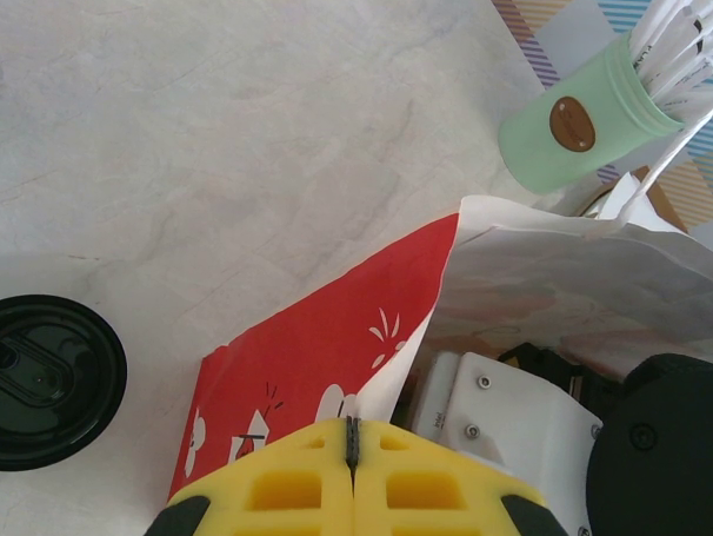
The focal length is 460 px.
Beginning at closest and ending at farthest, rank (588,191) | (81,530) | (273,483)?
(273,483) → (81,530) → (588,191)

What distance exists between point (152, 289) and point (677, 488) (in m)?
0.30

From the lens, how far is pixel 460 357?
18.4 cm

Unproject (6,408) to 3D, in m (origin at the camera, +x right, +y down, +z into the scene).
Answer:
(-0.190, 0.076, 0.245)

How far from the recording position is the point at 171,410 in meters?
0.30

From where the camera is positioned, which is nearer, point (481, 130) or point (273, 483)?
point (273, 483)

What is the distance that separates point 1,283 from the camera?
27.2cm

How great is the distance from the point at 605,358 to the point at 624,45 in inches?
13.33

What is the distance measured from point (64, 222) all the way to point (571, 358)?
31.7 centimetres

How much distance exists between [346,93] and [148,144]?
19.5 cm

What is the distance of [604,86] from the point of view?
43.0cm

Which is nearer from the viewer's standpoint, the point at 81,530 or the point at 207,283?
the point at 81,530

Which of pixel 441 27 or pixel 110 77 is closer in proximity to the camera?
pixel 110 77

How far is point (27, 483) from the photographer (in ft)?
0.82

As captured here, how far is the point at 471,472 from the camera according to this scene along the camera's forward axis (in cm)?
7.0

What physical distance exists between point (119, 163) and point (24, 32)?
0.11 meters

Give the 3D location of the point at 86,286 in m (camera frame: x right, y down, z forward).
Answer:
(-0.174, 0.012, 0.293)

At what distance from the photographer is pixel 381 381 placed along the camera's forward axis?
0.361ft

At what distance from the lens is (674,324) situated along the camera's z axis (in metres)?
0.20

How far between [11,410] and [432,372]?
0.755 ft

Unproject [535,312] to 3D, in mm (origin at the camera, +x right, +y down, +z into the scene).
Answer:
(83, 21, 214)

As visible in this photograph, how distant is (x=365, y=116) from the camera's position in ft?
1.48

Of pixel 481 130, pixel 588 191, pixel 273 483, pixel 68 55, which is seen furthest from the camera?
pixel 588 191
